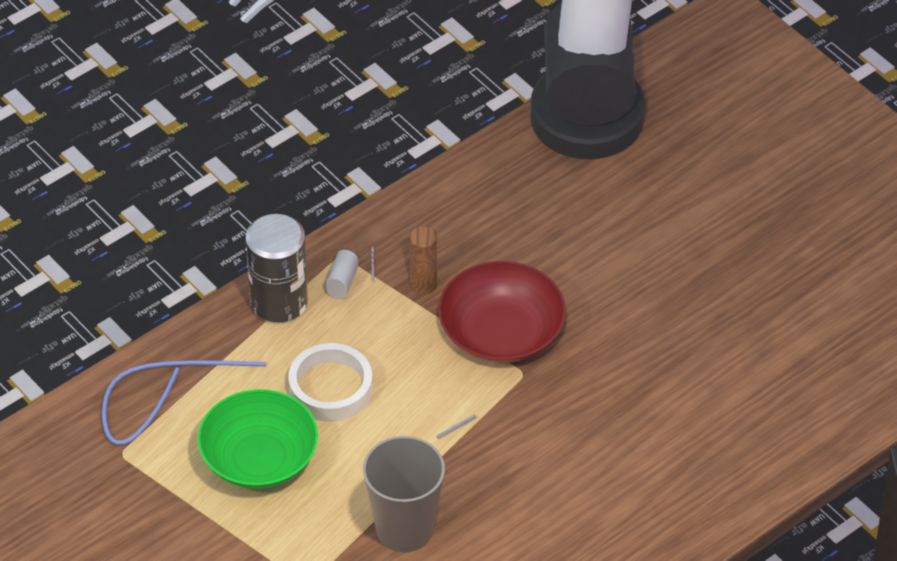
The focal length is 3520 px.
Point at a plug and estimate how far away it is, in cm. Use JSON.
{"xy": [342, 273], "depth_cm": 402.0}
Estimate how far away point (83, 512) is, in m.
3.850
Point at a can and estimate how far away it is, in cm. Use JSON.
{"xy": [277, 268], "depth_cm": 394.0}
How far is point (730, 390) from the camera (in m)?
3.958
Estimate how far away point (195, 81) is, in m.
5.344
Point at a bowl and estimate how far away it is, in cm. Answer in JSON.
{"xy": [502, 311], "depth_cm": 402.6}
